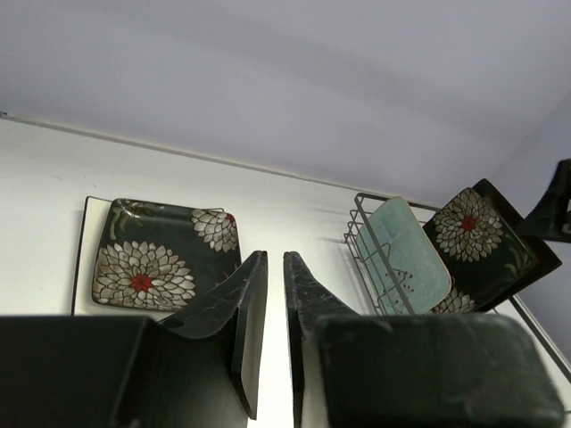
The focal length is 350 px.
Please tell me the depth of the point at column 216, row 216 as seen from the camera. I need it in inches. Approx. 22.3 in.
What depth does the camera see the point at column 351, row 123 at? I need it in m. Approx. 0.786 m.
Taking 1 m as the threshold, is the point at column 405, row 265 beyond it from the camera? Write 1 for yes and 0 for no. 0
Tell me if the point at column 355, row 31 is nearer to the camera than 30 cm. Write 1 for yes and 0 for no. 0
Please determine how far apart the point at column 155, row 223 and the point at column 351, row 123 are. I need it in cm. Approx. 48.5 cm.
